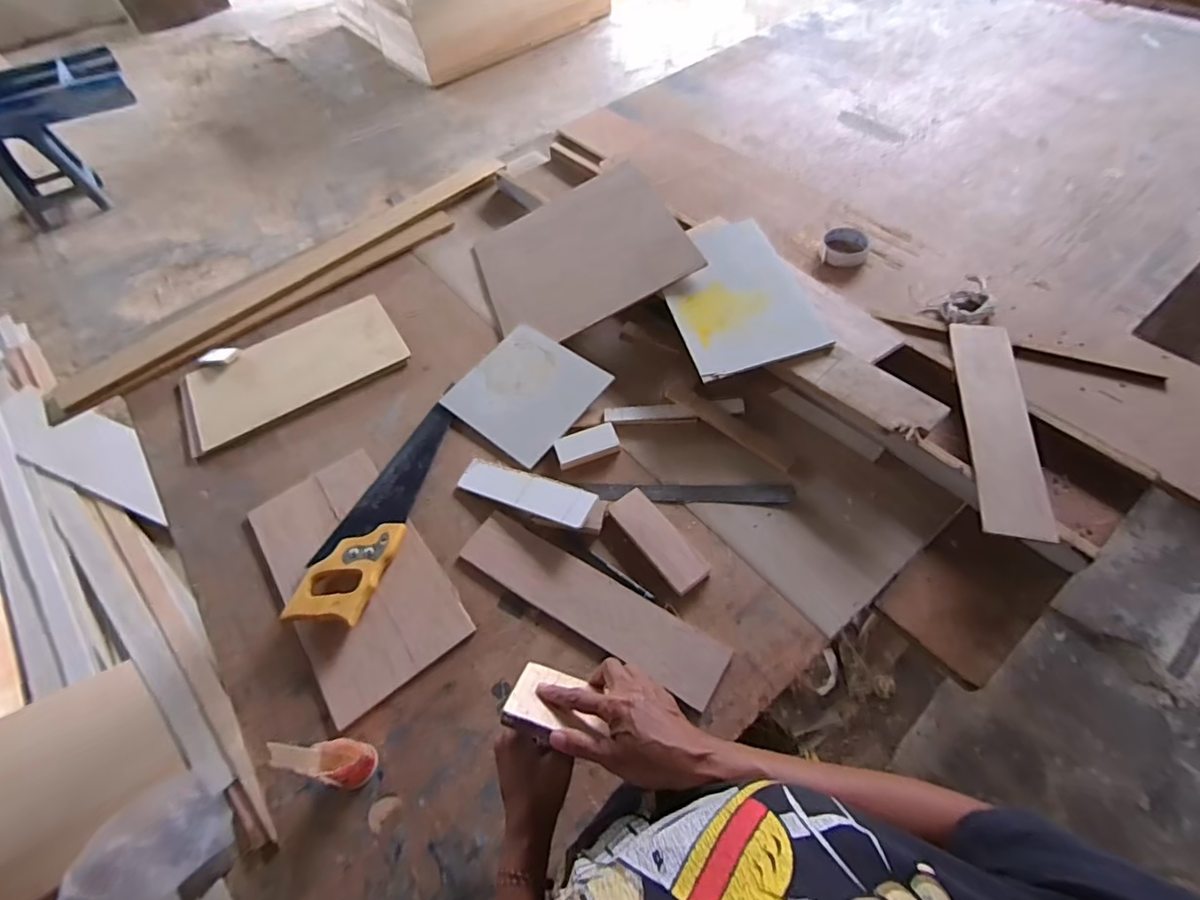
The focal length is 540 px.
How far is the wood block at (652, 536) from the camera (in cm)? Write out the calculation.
Edge pixels: (622, 497), (698, 585)
True size ≈ 15.0 cm
Size in pixels = √((698 − 622)² + (585 − 497)²) = 116 px
Distance from the camera = focal length × true size ÷ size in pixels = 540 × 15.0 ÷ 116 = 69.8 cm
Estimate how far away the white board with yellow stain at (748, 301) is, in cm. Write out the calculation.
Edge pixels: (707, 223), (771, 363)
True size ≈ 24.6 cm
Size in pixels = √((771 − 707)² + (363 − 223)²) = 154 px
Distance from the camera = focal length × true size ÷ size in pixels = 540 × 24.6 ÷ 154 = 86.3 cm
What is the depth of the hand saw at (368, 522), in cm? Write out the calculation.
Edge pixels: (439, 403), (317, 620)
True size ≈ 34.9 cm
Size in pixels = √((439 − 317)² + (620 − 403)²) = 249 px
Distance from the camera = focal length × true size ÷ size in pixels = 540 × 34.9 ÷ 249 = 75.7 cm
